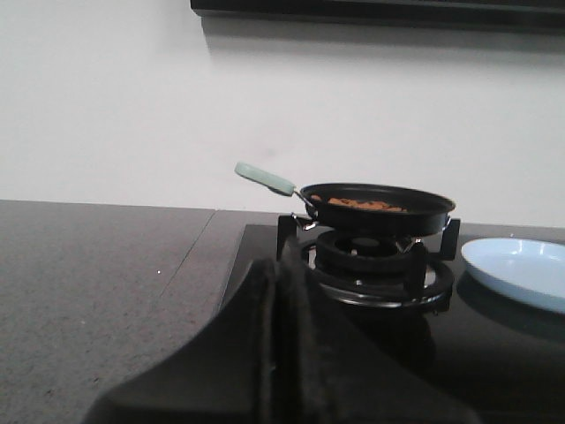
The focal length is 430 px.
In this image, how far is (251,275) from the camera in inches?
4.60

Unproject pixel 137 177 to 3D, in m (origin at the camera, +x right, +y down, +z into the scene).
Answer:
(-0.253, -0.025, 0.754)

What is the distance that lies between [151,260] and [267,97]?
342mm

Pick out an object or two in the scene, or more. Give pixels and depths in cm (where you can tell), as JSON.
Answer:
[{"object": "black frying pan", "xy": [377, 208]}, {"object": "pale blue plate", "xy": [516, 269], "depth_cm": 51.0}, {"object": "pale green handle", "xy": [265, 178], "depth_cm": 42.2}]

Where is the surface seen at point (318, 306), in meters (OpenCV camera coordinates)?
(0.008, 0.025, 0.095)

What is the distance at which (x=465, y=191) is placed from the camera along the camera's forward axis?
29.82 inches

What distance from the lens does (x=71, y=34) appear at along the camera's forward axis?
27.45 inches

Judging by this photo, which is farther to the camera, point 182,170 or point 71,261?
point 182,170

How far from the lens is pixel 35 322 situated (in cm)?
36.4

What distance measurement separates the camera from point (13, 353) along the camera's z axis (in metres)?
0.319

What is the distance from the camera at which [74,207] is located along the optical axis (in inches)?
29.24

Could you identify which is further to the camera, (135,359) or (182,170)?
(182,170)

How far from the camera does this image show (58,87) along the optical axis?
2.352ft

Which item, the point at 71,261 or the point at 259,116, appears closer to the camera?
the point at 71,261

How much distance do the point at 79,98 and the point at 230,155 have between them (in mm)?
265

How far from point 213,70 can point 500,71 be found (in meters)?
0.469

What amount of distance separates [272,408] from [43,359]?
0.300 meters

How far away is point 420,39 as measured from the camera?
0.699 m
